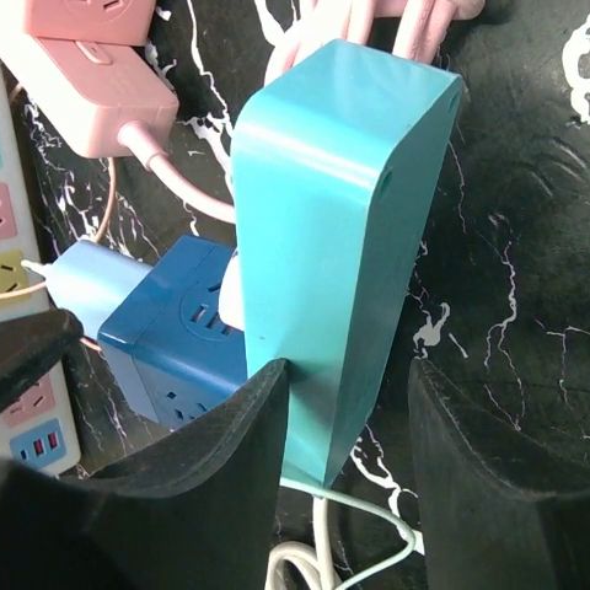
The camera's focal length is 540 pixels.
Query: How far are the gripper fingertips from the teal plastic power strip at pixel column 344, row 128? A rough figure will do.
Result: approx. 7 centimetres
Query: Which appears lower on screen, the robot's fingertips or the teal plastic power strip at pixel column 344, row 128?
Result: the robot's fingertips
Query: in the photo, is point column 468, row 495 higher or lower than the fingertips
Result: lower
